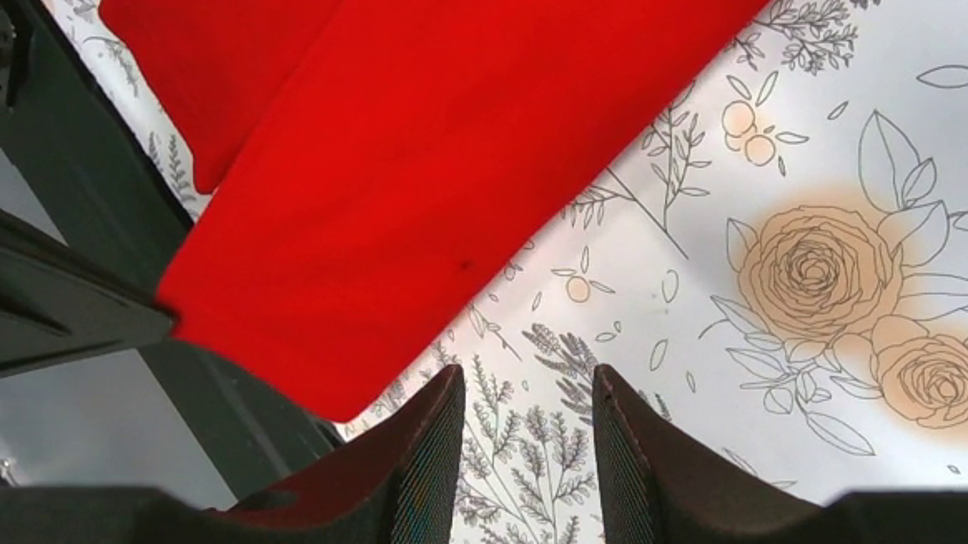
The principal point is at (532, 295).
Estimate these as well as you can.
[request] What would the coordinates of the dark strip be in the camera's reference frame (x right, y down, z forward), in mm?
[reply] (-291, -56, 413)
